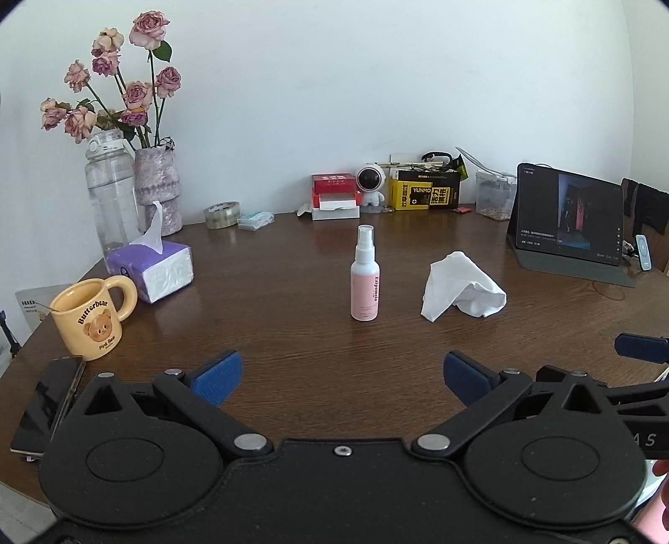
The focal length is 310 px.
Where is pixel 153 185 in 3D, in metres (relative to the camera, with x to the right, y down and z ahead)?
(-0.456, -0.218, 0.630)

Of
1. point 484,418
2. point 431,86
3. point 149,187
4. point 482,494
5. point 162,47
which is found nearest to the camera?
point 482,494

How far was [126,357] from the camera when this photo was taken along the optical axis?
307mm

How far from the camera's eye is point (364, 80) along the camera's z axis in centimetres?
71.3

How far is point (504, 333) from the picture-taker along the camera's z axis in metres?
0.344

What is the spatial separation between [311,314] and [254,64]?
67.3cm

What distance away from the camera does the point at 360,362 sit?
316 mm

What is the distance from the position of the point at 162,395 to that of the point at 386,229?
2.123 feet

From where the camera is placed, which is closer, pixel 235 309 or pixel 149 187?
pixel 235 309

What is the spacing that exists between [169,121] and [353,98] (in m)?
0.498

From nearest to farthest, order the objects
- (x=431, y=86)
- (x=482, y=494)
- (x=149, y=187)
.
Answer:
(x=482, y=494) → (x=149, y=187) → (x=431, y=86)

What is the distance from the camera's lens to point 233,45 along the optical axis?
61.1cm

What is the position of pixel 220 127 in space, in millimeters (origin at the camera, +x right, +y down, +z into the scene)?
(-321, -391, 708)

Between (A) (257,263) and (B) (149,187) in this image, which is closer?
(A) (257,263)

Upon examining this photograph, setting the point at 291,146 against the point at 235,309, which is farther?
the point at 291,146

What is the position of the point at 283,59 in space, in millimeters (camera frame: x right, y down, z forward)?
(-152, -560, 655)

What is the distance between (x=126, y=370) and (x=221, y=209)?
0.570 m

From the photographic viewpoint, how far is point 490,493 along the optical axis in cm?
4.1

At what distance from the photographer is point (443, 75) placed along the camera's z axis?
28.57 inches

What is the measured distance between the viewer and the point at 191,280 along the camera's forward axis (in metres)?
0.472

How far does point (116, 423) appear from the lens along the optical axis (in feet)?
0.181

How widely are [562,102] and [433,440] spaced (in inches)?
49.14

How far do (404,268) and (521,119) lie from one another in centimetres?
75.7
